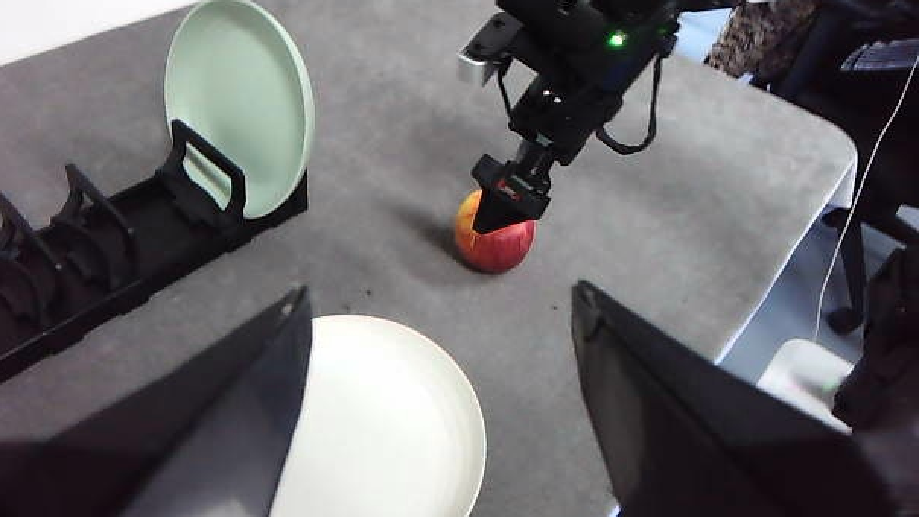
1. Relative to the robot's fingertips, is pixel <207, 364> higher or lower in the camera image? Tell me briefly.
In the camera image, pixel <207, 364> appears lower than the robot's fingertips.
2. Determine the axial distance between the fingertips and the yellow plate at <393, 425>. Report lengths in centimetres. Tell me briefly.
30.1 cm more.
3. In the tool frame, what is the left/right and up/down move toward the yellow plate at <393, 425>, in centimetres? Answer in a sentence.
Shift it 3.7 cm to the left and 29.0 cm down.
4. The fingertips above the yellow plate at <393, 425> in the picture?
Yes.
